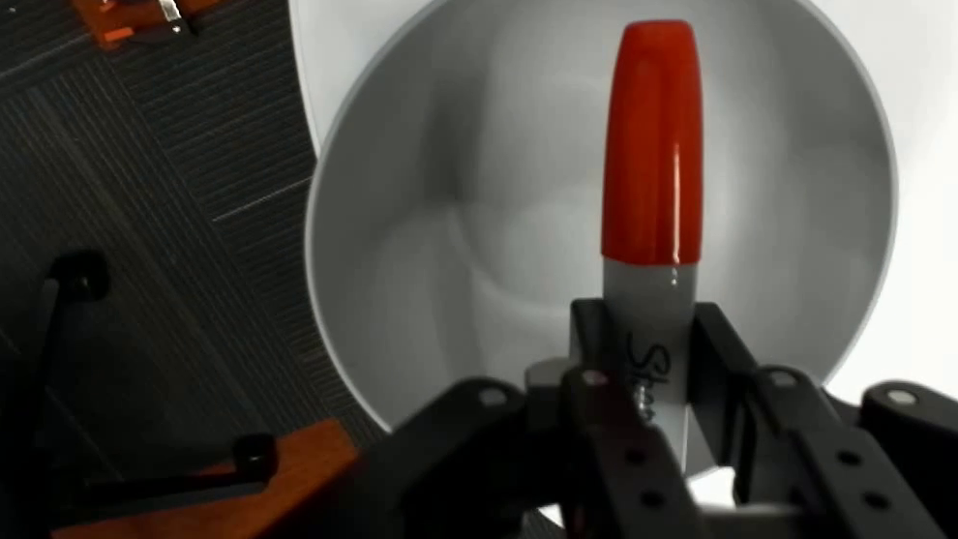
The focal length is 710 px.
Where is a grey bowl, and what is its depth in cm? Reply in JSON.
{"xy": [510, 239], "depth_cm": 27.0}
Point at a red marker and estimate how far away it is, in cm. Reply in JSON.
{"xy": [653, 152], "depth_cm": 14.9}
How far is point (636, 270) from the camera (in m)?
0.15
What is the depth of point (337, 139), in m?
0.18
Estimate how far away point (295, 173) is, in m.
1.00
